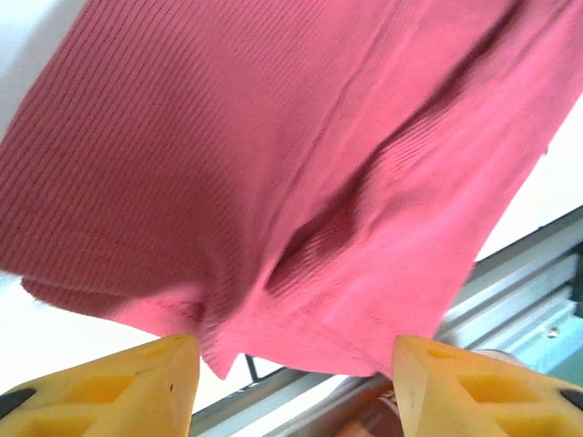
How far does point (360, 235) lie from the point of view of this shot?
I'd say 141 millimetres.
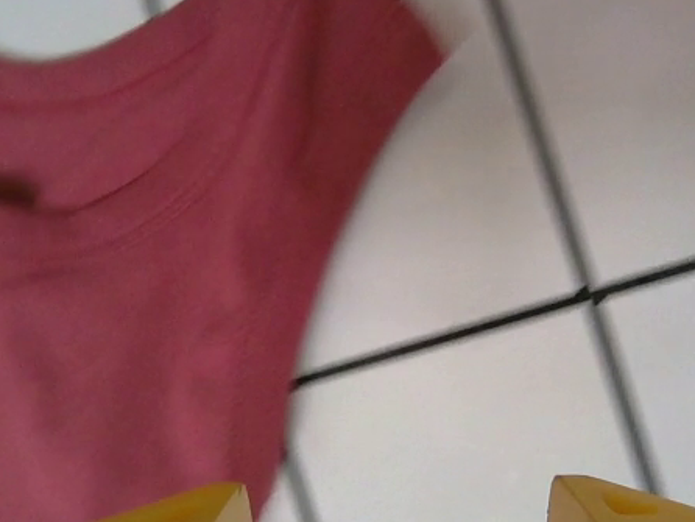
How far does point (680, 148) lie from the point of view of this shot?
I'd say 159 millimetres.
